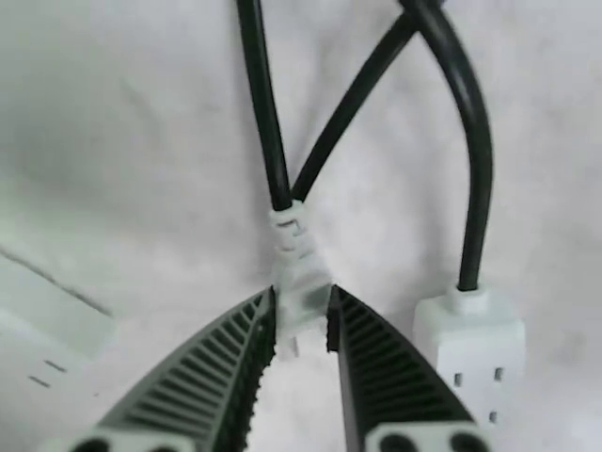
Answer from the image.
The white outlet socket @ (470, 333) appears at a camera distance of 13 cm.
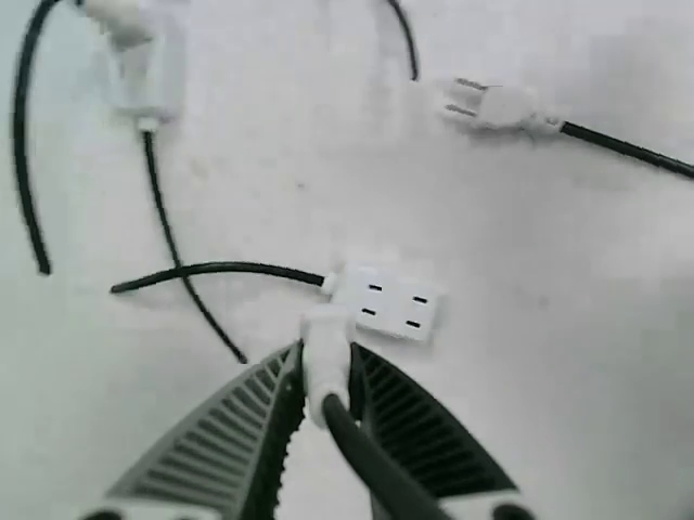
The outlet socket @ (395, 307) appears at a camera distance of 25 cm.
